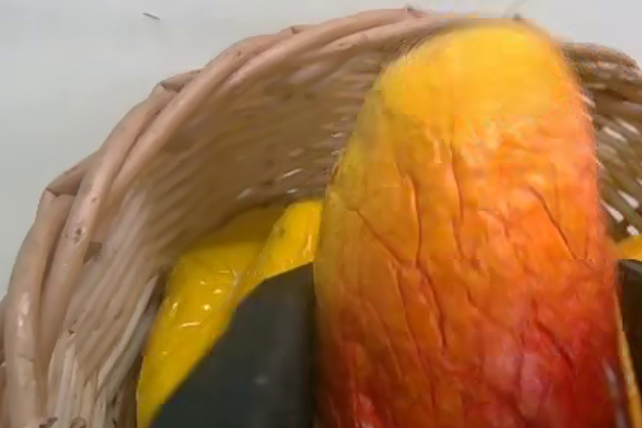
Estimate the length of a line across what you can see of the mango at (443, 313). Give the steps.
True size ≈ 4.1 cm
Edges: (318, 318), (618, 308)
Size in the image = √((618 − 318)² + (318 − 308)²) = 300 px
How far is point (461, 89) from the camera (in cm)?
8.1
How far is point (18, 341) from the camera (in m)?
0.10
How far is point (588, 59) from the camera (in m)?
0.17
